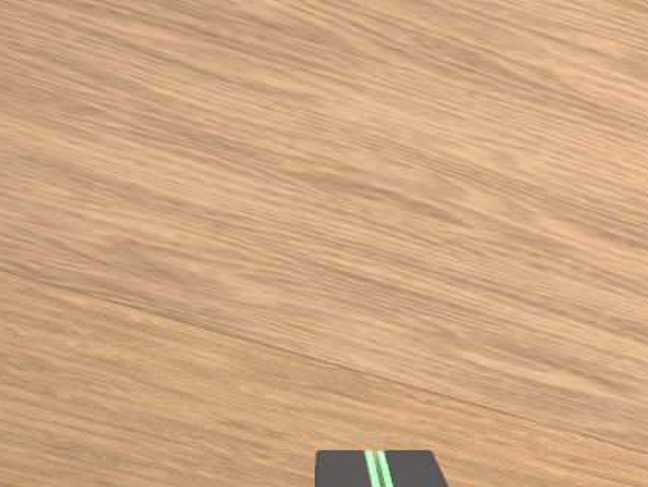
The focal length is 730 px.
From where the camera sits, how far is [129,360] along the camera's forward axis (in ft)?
3.890

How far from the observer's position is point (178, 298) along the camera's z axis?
46.3cm

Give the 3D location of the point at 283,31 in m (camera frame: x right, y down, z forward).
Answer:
(-0.023, -0.117, 0.415)

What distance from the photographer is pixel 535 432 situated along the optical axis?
127.7 cm

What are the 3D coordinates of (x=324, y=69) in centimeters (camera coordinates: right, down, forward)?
(0.0, -9.8, 42.3)

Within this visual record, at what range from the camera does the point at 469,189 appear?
1.481ft

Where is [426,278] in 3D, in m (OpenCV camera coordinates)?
(0.064, 0.023, 0.469)

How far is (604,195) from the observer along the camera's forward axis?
18.04 inches

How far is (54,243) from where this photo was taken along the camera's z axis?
0.445m

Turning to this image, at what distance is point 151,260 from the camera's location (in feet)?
1.486

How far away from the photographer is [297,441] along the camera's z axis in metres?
1.256

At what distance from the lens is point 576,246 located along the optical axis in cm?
46.8
